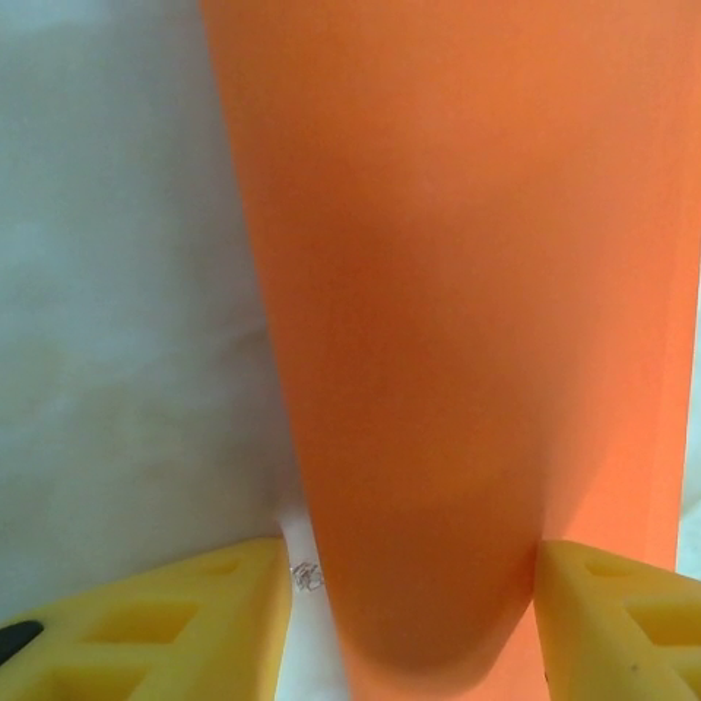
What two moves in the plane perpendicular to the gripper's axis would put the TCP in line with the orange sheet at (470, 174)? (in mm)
right 8 millimeters; up 59 millimeters
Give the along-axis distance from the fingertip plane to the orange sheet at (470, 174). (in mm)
14 millimeters
